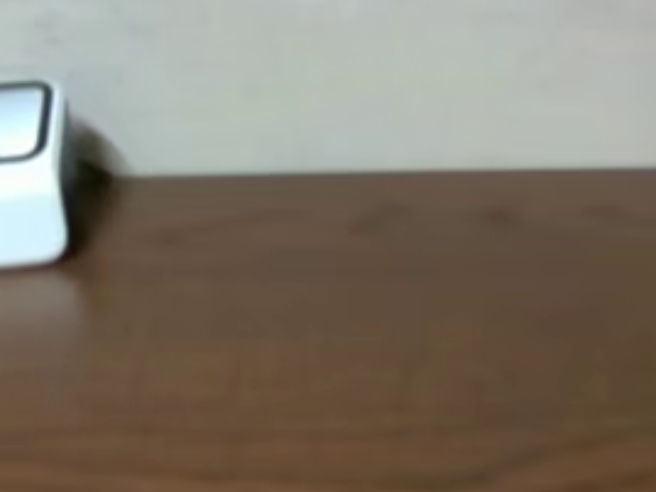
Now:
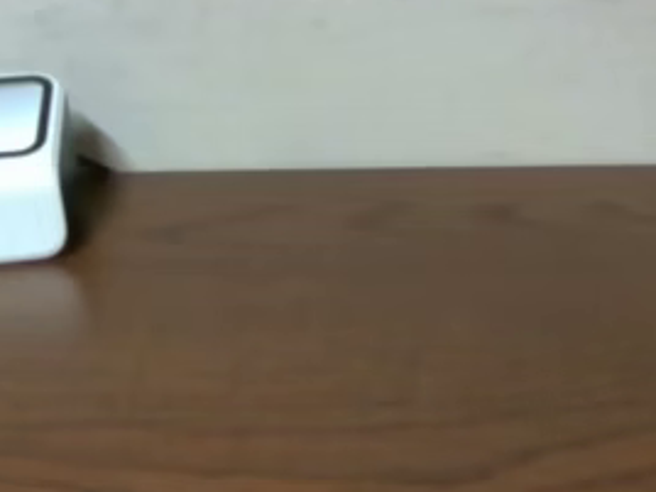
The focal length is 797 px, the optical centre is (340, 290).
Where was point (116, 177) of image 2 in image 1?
[117, 182]
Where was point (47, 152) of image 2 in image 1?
[48, 157]
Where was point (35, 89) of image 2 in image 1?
[35, 94]
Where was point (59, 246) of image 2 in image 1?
[60, 250]
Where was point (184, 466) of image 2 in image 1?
[185, 470]
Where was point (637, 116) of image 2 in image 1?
[636, 119]
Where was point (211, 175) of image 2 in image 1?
[211, 179]
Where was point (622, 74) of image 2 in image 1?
[621, 78]
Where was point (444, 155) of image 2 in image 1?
[443, 159]
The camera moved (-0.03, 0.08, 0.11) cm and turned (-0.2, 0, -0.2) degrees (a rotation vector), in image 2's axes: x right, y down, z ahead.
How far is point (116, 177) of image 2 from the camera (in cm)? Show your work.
Same point in image 1: (117, 182)
Lens distortion: small
Without the rotation = (117, 182) rotated by (0.2, 0, 0.2) degrees = (117, 178)
Disparity in x = 117 - 116 = 1 px, too small to triangulate
Estimated depth ≈ 60.8 cm
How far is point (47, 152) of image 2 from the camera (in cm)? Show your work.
Same point in image 1: (48, 157)
Lens distortion: small
Without the rotation = (48, 157) rotated by (0.2, 0, 0.2) degrees = (48, 153)
Disparity in x = 48 - 47 = 1 px, too small to triangulate
Estimated depth ≈ 48.2 cm
